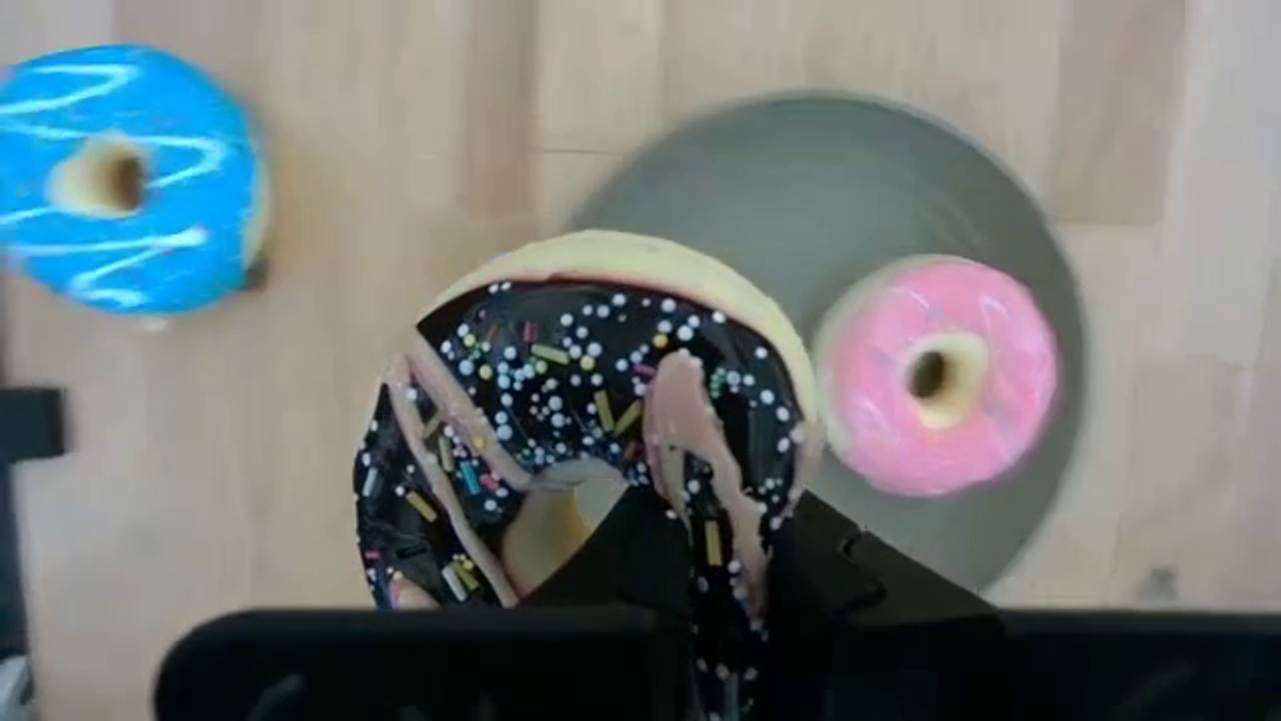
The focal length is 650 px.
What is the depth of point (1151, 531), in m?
0.257
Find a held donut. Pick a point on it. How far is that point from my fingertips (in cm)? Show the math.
Where the fingertips would meet: at (707, 472), depth ~ 10.9 cm
Held donut: at (571, 371), depth ~ 8.5 cm
Ahead = object depth - fingertip depth = 8.5 - 10.9 = -2.4 cm
Right of the fingertips ~ -2.0 cm
Down from the fingertips ~ -1.7 cm
Total distance = sqrt(ahead**2 + right**2 + down**2) = sqrt((-2.4)**2 + (-2.0)**2 + (-1.7)**2) = 3.6 cm
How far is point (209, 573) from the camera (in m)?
0.243
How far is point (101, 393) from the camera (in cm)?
23.3
